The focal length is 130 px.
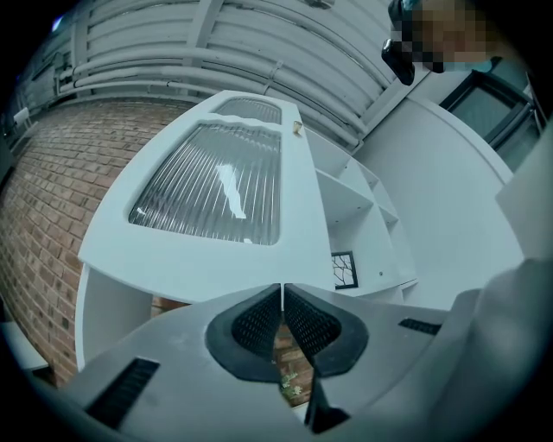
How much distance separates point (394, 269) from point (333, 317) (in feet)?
1.539

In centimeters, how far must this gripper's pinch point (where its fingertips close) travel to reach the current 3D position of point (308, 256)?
3.4

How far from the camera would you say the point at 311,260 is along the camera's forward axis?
0.129m

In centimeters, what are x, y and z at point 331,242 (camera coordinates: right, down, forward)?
(24.5, 10.2, 57.4)

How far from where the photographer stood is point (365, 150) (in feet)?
4.031

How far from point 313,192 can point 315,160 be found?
1.875ft

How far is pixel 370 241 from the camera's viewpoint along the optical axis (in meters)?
0.443

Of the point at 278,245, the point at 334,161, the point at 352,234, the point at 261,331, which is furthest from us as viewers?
the point at 334,161

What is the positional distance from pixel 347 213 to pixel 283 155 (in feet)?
1.504

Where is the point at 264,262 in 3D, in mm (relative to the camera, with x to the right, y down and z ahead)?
(-13, 41, 121)

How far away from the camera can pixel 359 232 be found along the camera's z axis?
49.5cm

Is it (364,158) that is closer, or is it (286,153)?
(286,153)

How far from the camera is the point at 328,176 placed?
0.360m

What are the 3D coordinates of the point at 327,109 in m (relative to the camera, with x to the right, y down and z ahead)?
(0.482, -1.101, 1.014)

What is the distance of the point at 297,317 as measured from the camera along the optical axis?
8.3 centimetres

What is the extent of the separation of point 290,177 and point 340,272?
1.526 ft

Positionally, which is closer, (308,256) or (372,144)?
(308,256)

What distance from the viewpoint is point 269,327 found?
0.080 metres

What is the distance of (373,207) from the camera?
1.505 feet

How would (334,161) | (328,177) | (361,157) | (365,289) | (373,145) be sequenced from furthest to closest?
(361,157)
(373,145)
(334,161)
(328,177)
(365,289)

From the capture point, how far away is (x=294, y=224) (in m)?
0.139

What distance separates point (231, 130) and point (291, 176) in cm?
16.3

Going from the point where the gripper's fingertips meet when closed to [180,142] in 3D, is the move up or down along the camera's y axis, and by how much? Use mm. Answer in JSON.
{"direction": "up", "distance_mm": 183}

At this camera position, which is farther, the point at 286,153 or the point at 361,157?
the point at 361,157

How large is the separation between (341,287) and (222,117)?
63.0cm

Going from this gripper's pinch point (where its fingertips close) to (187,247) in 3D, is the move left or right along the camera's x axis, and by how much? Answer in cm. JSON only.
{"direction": "left", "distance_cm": 9.8}

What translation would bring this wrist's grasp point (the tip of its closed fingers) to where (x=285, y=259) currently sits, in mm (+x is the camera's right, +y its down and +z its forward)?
(-1, -15, 15)
